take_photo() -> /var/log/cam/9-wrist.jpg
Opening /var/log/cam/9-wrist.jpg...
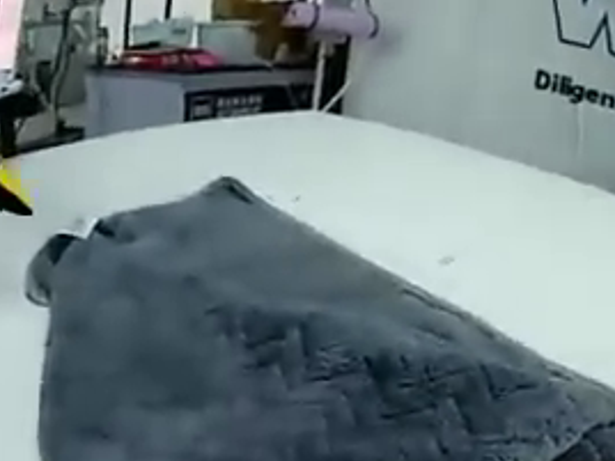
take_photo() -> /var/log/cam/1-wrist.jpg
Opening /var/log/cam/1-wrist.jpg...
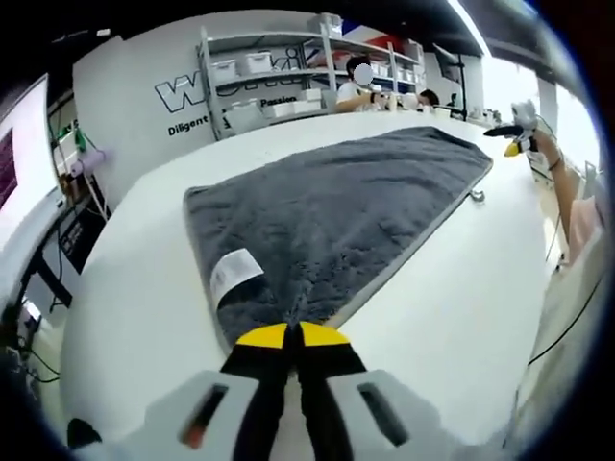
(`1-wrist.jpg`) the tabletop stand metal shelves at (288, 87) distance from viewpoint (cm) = 224
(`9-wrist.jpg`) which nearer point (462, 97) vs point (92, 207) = point (92, 207)
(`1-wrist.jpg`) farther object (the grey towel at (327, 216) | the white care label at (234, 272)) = grey towel
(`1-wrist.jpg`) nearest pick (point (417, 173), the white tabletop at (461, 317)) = white tabletop at (461, 317)
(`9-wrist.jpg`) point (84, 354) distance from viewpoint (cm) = 25
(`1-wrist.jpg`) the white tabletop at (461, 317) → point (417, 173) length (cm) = 24
